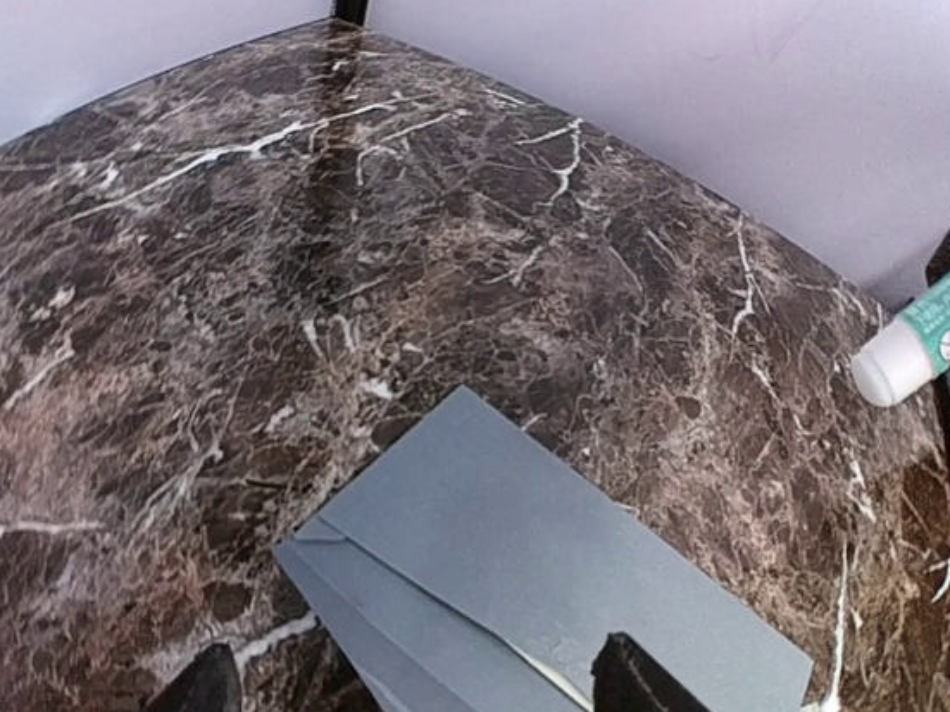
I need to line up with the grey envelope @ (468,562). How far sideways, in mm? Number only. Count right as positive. 20
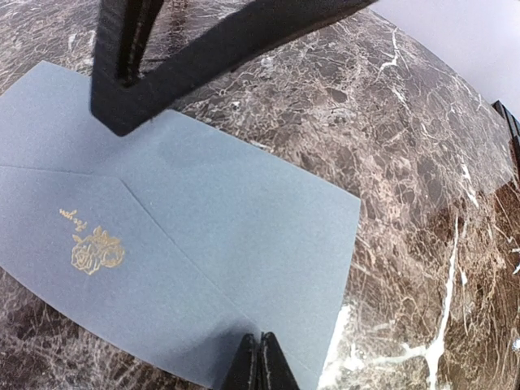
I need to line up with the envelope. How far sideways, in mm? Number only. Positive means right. -33
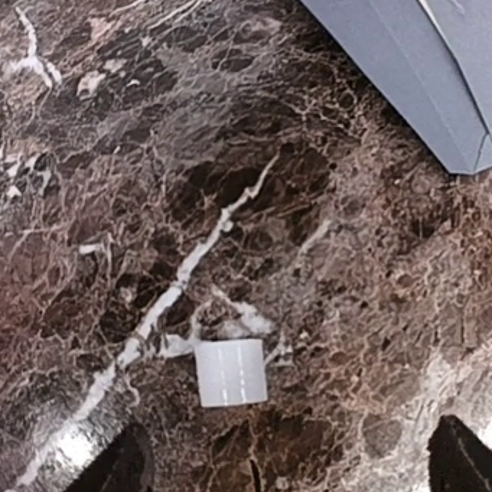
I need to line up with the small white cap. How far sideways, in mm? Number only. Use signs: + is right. -21
